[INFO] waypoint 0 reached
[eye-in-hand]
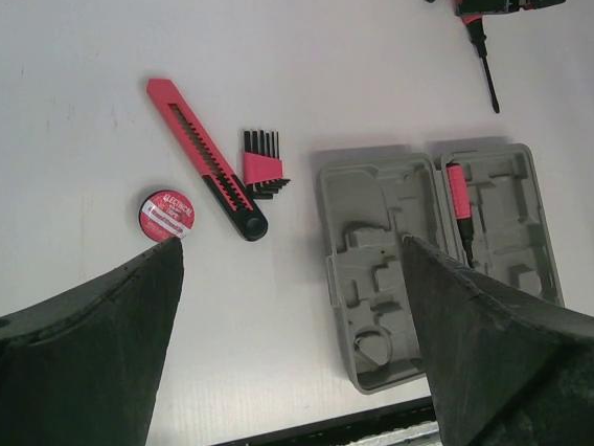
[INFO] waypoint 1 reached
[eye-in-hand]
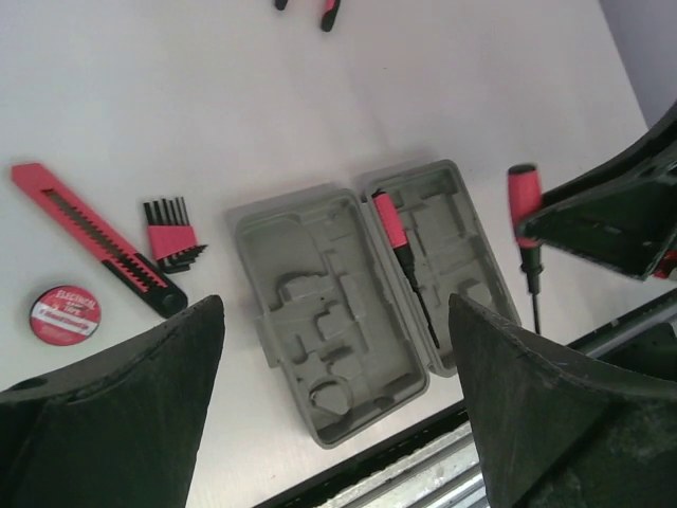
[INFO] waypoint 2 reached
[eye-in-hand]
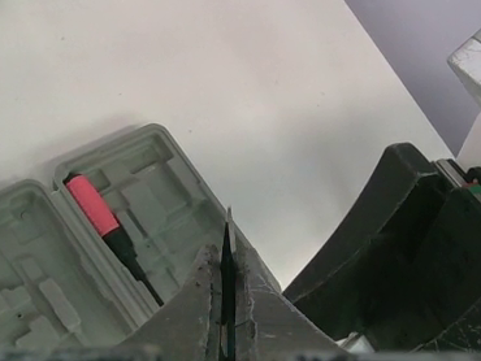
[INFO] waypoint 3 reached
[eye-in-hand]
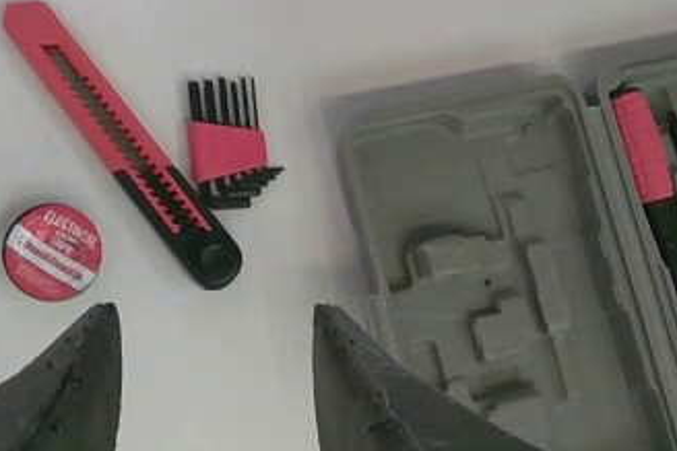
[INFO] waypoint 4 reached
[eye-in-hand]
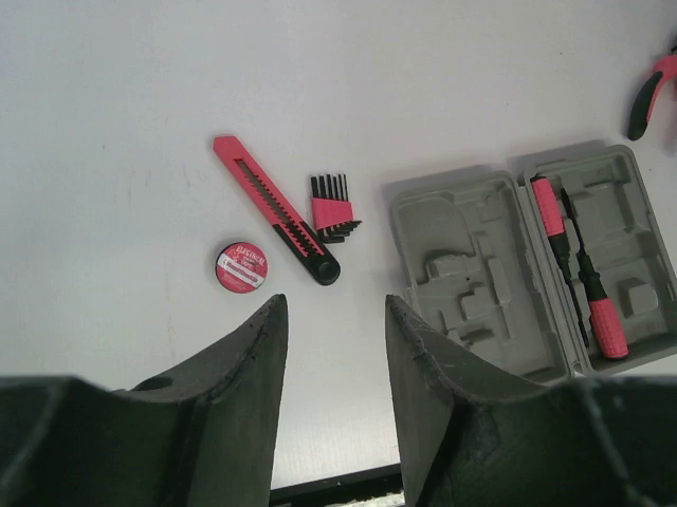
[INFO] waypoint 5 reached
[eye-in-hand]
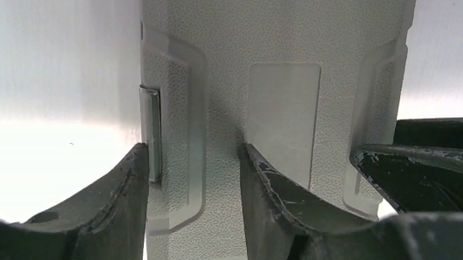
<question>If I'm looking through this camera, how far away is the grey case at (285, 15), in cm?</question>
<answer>13.5</answer>
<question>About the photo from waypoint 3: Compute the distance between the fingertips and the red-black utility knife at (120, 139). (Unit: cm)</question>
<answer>22.0</answer>
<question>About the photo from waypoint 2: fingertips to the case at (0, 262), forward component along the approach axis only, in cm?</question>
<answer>12.2</answer>
